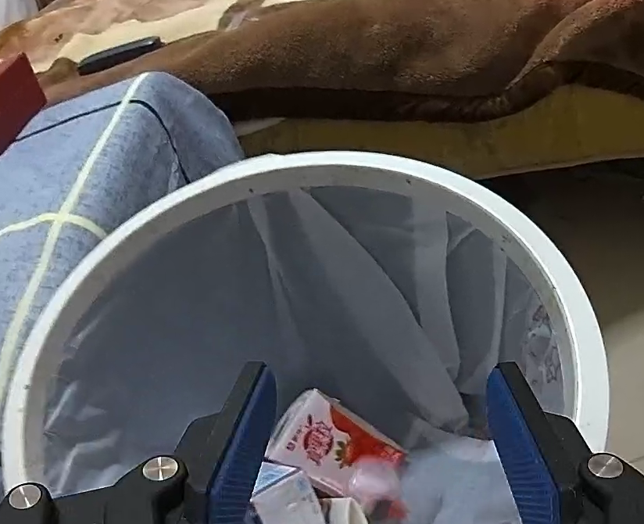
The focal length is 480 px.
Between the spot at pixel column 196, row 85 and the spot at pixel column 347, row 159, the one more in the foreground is the spot at pixel column 347, row 159.
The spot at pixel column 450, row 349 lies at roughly 10 inches from the camera.
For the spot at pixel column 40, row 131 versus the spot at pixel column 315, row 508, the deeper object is the spot at pixel column 40, row 131.
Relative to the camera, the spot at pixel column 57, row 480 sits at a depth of 6 inches.
